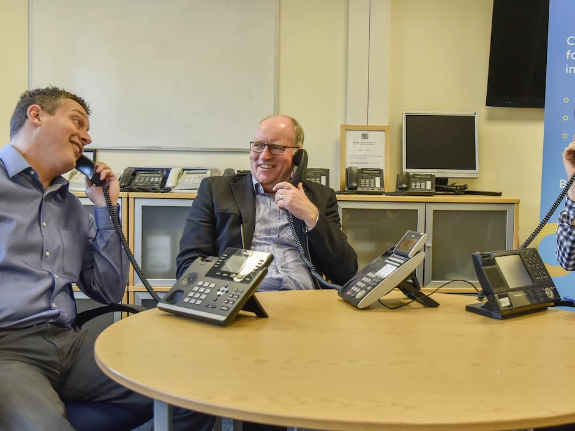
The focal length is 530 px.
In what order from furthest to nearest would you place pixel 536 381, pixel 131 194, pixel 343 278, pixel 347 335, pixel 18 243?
pixel 131 194 > pixel 343 278 > pixel 18 243 > pixel 347 335 > pixel 536 381

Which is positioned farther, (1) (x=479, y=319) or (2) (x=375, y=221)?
(2) (x=375, y=221)

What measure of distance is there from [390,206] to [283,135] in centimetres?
124

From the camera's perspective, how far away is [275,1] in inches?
142

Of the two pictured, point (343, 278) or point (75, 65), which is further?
point (75, 65)

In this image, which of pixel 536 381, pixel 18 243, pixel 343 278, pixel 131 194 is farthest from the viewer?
pixel 131 194

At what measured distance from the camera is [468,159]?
3527 millimetres

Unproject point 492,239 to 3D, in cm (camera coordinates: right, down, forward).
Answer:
(128, 15, 323)

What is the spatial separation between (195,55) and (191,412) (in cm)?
274

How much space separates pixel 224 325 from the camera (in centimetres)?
128

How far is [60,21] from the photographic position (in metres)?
3.59

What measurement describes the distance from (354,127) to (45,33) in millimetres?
2159

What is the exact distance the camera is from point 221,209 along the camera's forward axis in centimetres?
209

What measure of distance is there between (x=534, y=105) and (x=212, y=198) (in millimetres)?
2567

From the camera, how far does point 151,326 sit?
128 centimetres

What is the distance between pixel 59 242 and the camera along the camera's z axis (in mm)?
1626

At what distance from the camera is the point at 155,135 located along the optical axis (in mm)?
3635

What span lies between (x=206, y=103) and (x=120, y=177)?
754 millimetres

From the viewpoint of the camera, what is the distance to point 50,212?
165 centimetres

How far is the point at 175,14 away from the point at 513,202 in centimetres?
251

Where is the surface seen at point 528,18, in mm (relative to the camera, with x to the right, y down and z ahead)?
(1631, -1331, 3498)

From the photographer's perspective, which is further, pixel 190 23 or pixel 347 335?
pixel 190 23

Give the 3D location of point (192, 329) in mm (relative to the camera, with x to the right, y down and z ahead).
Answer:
(-223, 269, 1258)
